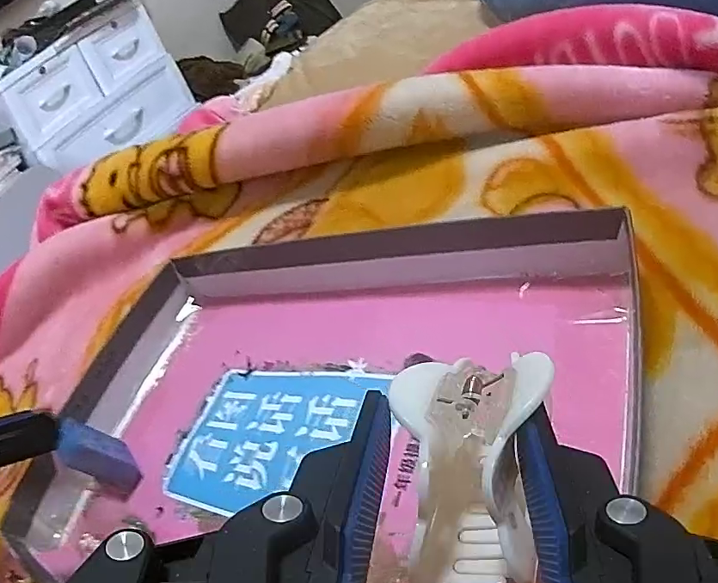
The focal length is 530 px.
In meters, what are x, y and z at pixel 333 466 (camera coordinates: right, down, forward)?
(-0.005, 0.032, 0.094)

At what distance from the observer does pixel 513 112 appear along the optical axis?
0.339 metres

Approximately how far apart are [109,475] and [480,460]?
229mm

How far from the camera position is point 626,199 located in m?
0.270

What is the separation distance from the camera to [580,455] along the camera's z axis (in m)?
0.091

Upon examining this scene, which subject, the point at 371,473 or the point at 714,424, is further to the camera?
the point at 714,424

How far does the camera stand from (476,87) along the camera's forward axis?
1.135 feet

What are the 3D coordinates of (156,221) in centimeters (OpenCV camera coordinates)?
(-20.6, -6.8, 50.4)

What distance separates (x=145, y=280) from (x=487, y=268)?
0.321 m

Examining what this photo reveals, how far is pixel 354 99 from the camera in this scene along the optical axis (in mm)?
390

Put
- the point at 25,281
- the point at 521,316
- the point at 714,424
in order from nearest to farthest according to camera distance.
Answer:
the point at 714,424 → the point at 521,316 → the point at 25,281

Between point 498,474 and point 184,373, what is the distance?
26.3 centimetres

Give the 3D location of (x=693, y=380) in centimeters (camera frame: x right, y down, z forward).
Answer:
(12.8, 3.6, 17.4)

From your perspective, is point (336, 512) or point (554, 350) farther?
point (554, 350)

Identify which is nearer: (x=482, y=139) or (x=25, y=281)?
(x=482, y=139)

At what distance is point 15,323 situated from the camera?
0.471 meters

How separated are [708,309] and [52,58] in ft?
5.158

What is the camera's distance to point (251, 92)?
787 mm

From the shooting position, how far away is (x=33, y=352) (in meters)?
0.452

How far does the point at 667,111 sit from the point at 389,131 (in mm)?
200

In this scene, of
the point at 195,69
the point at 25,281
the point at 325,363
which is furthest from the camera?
the point at 195,69

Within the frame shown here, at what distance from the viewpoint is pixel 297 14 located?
79.29 inches

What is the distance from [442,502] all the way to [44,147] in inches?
58.46
